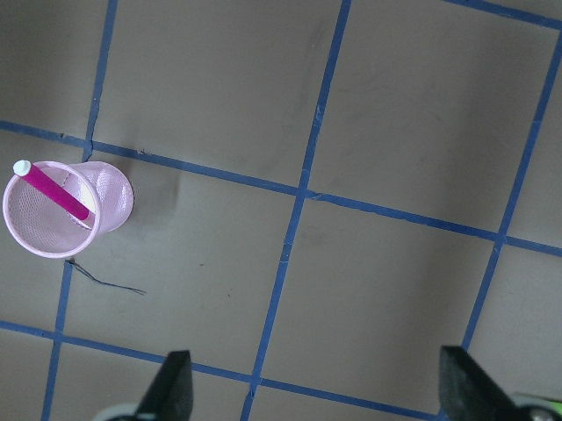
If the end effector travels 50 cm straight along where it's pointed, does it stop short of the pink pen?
No.
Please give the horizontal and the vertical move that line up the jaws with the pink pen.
Left 23 cm, then up 7 cm.
